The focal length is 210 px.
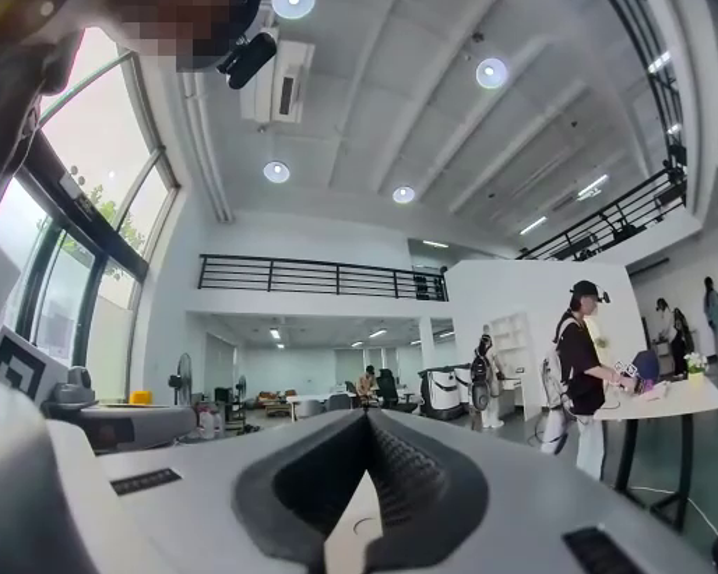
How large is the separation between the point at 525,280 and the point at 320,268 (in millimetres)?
4220

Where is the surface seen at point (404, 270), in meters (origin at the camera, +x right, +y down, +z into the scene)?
(1.214, -0.461, 5.580)

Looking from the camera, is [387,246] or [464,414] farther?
[387,246]

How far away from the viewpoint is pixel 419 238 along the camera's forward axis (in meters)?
6.109

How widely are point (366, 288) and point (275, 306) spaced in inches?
82.06

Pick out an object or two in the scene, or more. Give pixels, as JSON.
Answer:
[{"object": "tan box", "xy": [349, 532]}]

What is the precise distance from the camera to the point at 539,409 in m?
2.522

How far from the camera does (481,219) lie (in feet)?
21.788

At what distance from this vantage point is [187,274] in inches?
138.14

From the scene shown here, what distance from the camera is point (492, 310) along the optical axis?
3.845 metres

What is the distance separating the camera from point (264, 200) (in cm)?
504.6

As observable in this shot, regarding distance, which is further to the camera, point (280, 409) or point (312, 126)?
point (280, 409)

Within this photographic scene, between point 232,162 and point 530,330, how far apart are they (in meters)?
7.243

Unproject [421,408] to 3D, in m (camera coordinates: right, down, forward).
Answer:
(1.242, 2.441, 3.717)

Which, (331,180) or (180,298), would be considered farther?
(331,180)

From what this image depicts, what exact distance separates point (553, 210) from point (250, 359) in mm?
11658

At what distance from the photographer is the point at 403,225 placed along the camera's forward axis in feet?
19.861

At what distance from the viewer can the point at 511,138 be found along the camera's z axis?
12.843 feet
